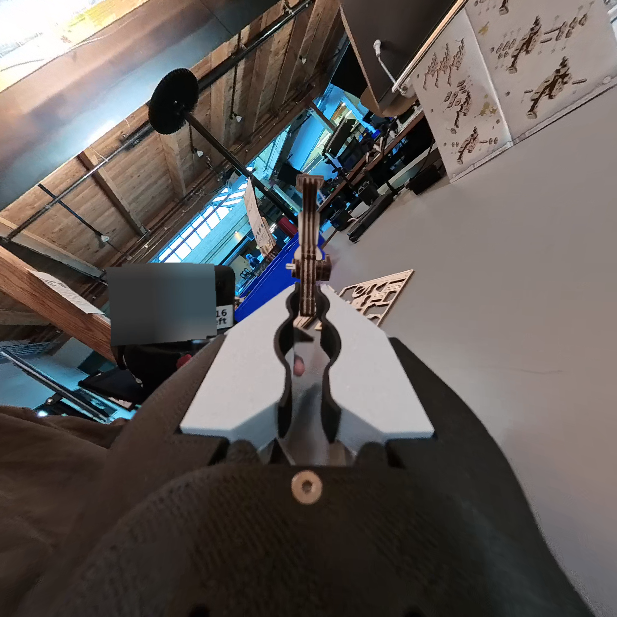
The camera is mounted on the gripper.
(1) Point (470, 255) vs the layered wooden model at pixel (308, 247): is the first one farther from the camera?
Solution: Yes.
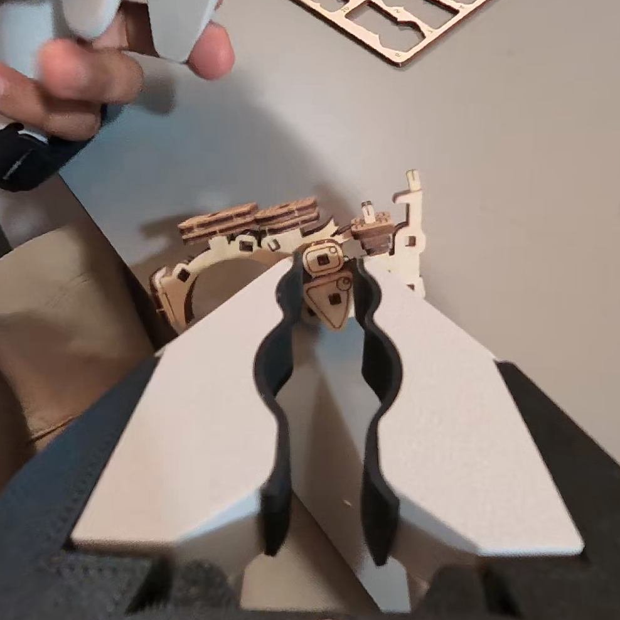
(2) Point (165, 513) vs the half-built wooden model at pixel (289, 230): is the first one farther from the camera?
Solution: No.
